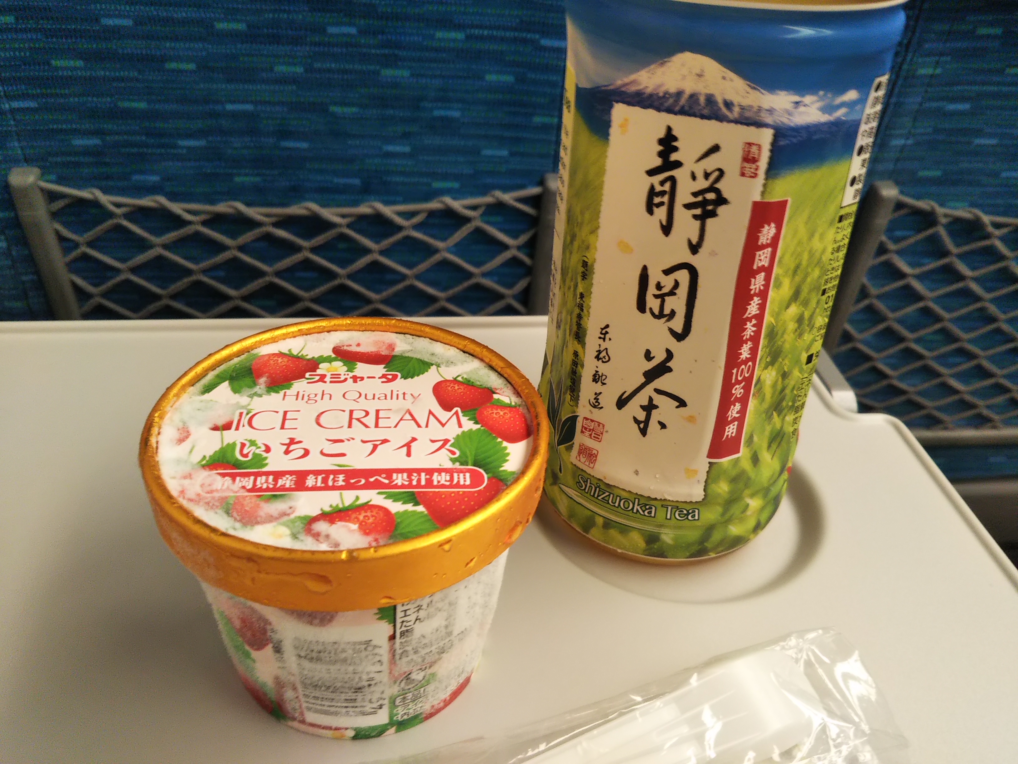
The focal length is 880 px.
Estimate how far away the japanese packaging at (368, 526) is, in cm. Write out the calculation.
Endpoints: (344, 318), (344, 738)
Actual size ≈ 8.7 cm
Size in pixels = 738 − 318 = 420 px
Depth = focal length × actual size ÷ size in pixels = 880 × 8.7 ÷ 420 = 18.2 cm
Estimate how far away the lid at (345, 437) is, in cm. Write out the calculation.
Endpoints: (140, 458), (547, 458)
Actual size ≈ 7.9 cm
Size in pixels = 547 − 140 = 407 px
Depth = focal length × actual size ÷ size in pixels = 880 × 7.9 ÷ 407 = 17.1 cm
